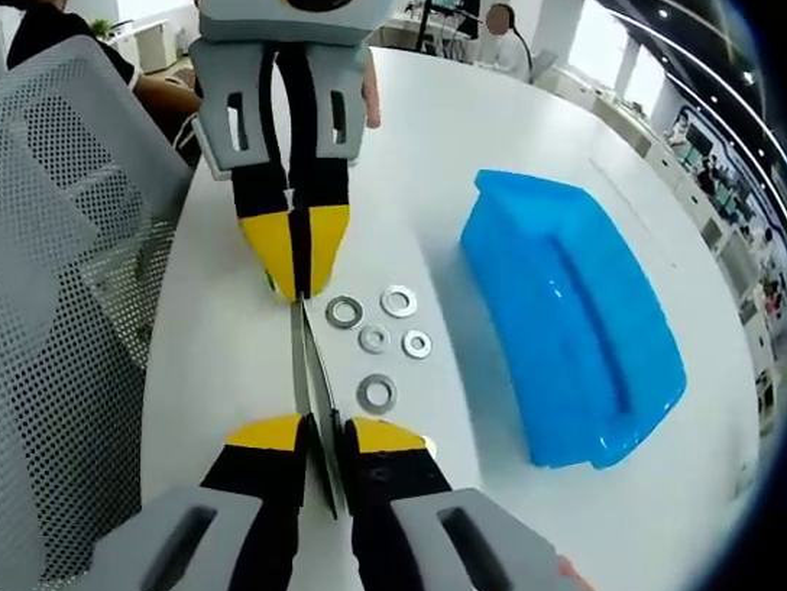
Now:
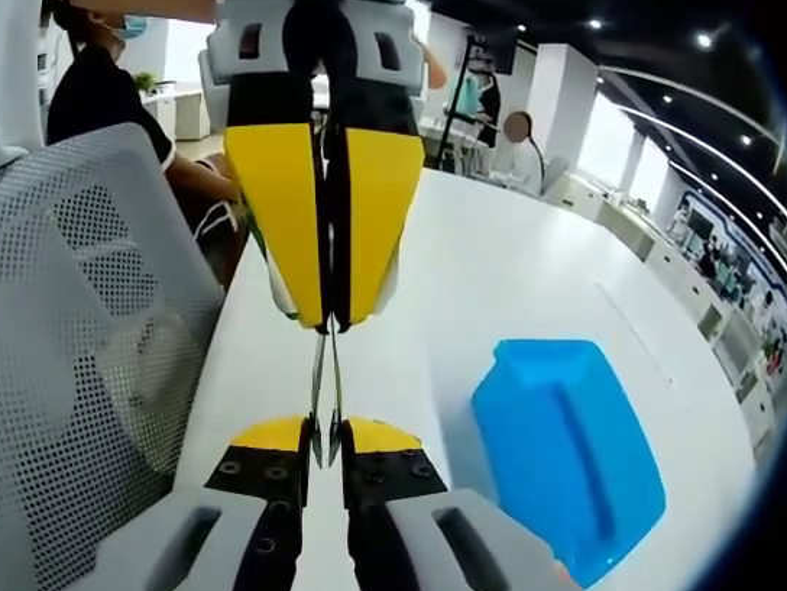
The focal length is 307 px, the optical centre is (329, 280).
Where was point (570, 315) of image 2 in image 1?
[562, 178]
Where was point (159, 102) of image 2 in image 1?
[119, 42]
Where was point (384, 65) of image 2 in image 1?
moved
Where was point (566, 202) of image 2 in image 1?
[557, 94]
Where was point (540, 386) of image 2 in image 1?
[535, 235]
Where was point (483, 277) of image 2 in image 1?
[465, 136]
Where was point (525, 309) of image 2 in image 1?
[513, 166]
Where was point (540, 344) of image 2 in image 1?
[527, 180]
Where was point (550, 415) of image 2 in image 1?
[549, 266]
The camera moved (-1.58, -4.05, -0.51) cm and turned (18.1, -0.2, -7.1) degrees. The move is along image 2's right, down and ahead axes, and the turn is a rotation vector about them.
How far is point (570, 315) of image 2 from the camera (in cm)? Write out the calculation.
Match in image 1: (562, 178)
Lens distortion: too large to triangulate
Depth ≈ 30.0 cm
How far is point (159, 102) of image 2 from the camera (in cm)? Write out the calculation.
Match in image 1: (119, 42)
Lens distortion: too large to triangulate
Depth ≈ 242.5 cm
